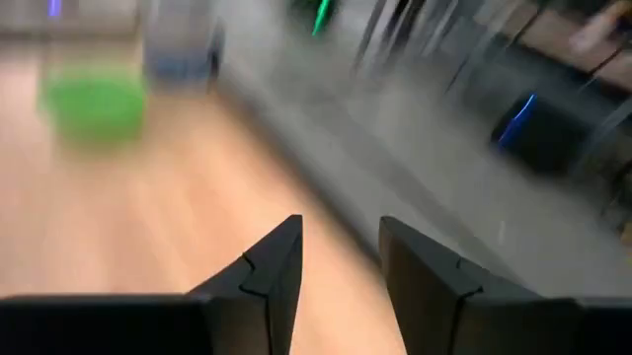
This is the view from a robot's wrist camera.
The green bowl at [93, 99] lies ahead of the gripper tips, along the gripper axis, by 0.294 metres.
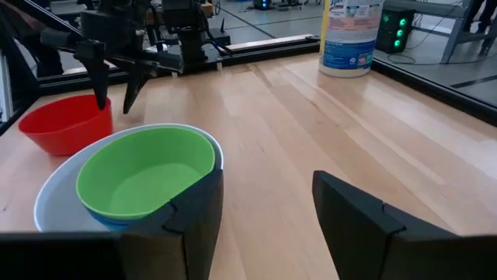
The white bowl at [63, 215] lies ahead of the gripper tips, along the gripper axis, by 0.088 metres.
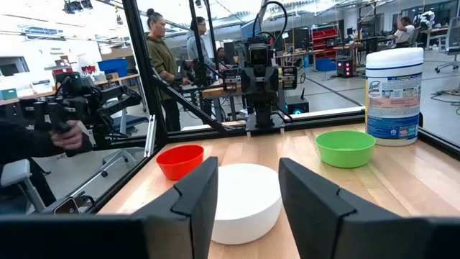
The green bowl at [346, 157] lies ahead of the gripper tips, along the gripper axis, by 0.325 metres.
